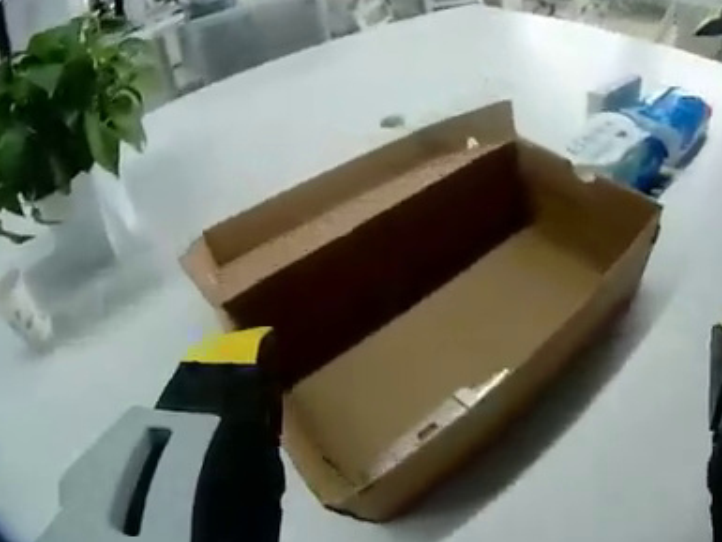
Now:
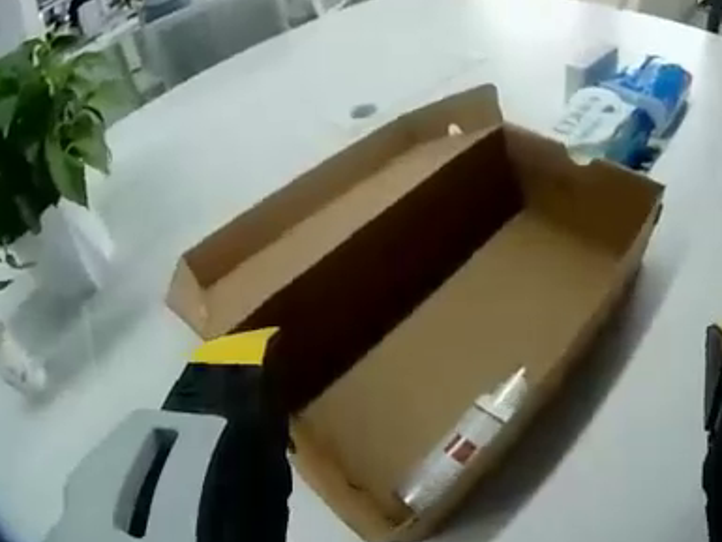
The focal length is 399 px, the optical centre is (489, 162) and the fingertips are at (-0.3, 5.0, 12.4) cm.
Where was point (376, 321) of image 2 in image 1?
[375, 312]
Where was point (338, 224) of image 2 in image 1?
[351, 218]
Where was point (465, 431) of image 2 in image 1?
[440, 419]
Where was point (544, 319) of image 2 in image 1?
[536, 325]
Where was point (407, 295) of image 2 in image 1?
[408, 291]
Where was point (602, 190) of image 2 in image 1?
[604, 208]
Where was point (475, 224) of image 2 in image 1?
[481, 232]
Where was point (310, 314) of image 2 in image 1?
[313, 295]
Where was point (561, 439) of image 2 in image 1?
[542, 437]
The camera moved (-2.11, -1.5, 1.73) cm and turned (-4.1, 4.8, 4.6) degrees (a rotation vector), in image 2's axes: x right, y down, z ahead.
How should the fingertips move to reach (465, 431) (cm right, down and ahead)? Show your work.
Match in image 1: (440, 419)
Lens distortion: too large to triangulate
Estimated depth ≈ 19.8 cm
Right of the camera ≈ -1.4 cm
Down from the camera ≈ 16.1 cm
Offset = (right, down, depth) - fingertips = (-1.4, 16.1, 19.8) - (-0.3, 5.0, 12.4) = (-1.1, 11.1, 7.4) cm
Would closing now pinch that exact spot? no
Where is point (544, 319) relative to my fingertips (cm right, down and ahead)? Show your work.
Match in image 1: (536, 325)
Lens distortion: small
Corrected for the turn = (536, 325) rotated by (4.1, -4.8, -4.6) degrees = (513, 289)
Shift in x = 513 - 544 = -31 px
Pixels from centre = 513 - 489 = 24 px
Depth = (focal length × move right - pixels from centre × move ahead) / shift = (399 × (-2.11) - 24 × 1.73) / (-31) = (-841.89 - 41.52) / (-31) = -883.41 / (-31) = 28.5 cm
Right of the camera ≈ 4.2 cm
Down from the camera ≈ 12.0 cm
Offset = (right, down, depth) - fingertips = (4.2, 12.0, 28.5) - (-0.3, 5.0, 12.4) = (4.5, 7.0, 16.1) cm
Would closing now pinch that exact spot? no
